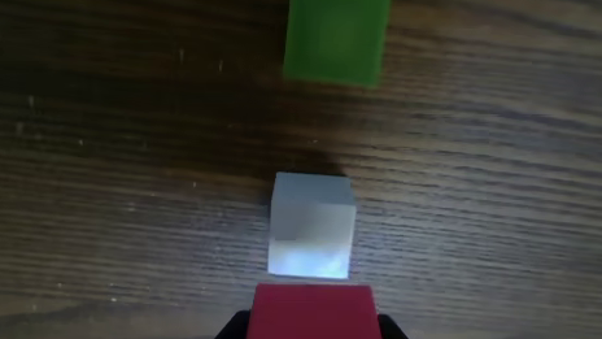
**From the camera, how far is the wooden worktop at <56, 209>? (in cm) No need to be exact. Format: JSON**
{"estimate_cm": 15}

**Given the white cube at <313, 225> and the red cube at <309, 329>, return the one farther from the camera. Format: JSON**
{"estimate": "white cube"}

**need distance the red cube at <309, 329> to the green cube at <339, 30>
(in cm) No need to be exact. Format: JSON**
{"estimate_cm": 7}

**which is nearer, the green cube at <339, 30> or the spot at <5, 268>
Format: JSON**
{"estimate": "green cube at <339, 30>"}

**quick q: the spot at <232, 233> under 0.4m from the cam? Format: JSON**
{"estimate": true}

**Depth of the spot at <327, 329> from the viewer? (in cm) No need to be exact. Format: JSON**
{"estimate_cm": 8}

